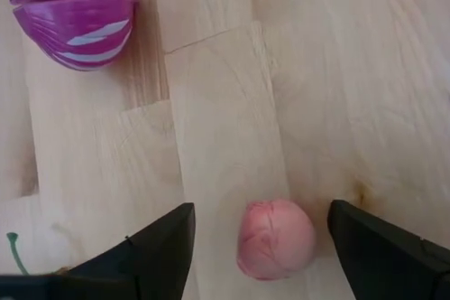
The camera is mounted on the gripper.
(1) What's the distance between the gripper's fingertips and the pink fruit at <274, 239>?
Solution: 1.4 centimeters.
